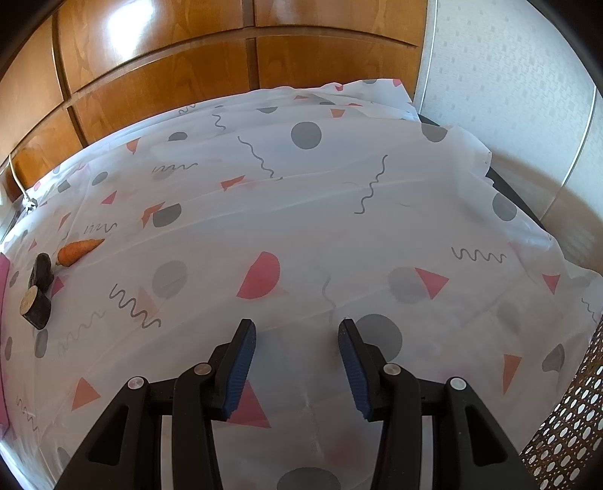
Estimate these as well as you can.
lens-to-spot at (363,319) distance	12.9 centimeters.
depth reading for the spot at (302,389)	10.6 centimeters.
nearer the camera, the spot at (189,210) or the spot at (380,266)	The spot at (380,266).
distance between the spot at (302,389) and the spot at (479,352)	11.9 centimeters.
